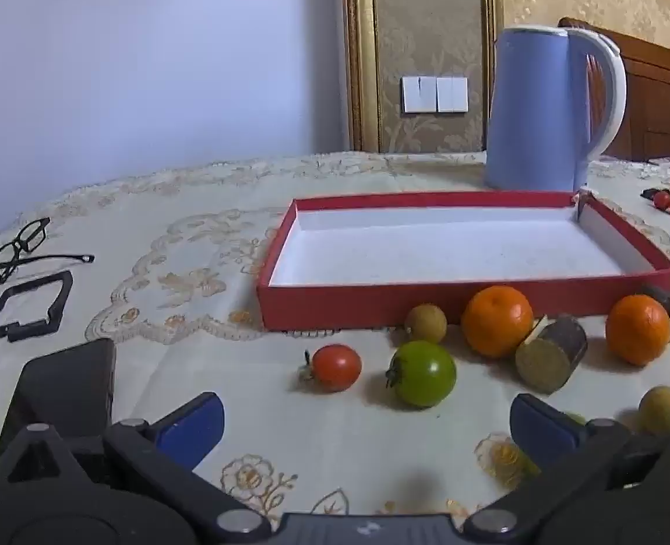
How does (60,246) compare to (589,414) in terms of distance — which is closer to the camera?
(589,414)

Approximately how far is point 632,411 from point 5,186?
4.511 ft

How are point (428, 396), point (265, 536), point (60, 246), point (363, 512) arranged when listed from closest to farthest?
point (265, 536) < point (363, 512) < point (428, 396) < point (60, 246)

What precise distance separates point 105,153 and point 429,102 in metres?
0.832

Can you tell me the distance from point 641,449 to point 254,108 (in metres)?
1.085

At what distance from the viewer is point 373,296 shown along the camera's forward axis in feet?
0.887

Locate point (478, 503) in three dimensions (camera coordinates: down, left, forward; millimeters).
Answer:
(98, -60, 158)

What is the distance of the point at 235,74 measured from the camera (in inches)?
38.58

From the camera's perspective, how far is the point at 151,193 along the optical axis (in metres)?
0.661

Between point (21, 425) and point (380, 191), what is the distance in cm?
48.6

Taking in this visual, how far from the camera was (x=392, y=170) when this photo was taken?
66.5cm

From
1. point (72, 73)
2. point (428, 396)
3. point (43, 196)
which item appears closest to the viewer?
point (428, 396)

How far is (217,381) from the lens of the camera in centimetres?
24.6

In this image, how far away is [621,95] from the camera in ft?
1.336

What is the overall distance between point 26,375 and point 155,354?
10.0 cm

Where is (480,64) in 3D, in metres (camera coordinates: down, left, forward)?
(-0.532, -0.360, 0.969)

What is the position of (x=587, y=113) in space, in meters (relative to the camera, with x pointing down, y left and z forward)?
(-0.209, -0.320, 0.465)

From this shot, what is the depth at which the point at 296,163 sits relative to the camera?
2.458ft

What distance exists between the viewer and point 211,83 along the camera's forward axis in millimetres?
978

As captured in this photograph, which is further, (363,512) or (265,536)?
(363,512)

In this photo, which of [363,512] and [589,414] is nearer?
[363,512]

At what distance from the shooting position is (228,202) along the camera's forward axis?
0.564 metres

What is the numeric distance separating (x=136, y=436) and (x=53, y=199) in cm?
86.2
